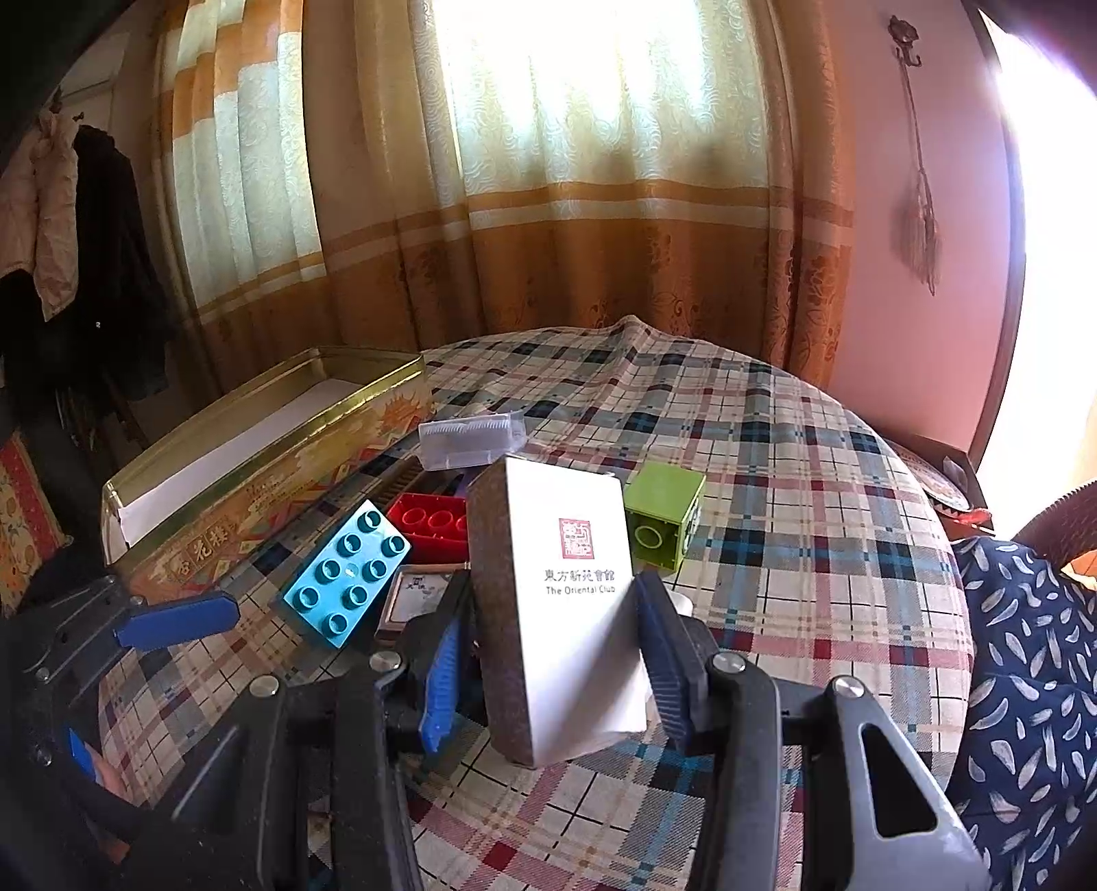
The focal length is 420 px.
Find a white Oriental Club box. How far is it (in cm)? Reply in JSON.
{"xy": [570, 583], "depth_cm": 9.9}
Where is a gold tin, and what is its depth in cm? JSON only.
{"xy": [275, 453], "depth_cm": 21.3}
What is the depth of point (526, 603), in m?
0.091
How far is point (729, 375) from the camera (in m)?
0.325
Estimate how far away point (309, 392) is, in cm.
39.4
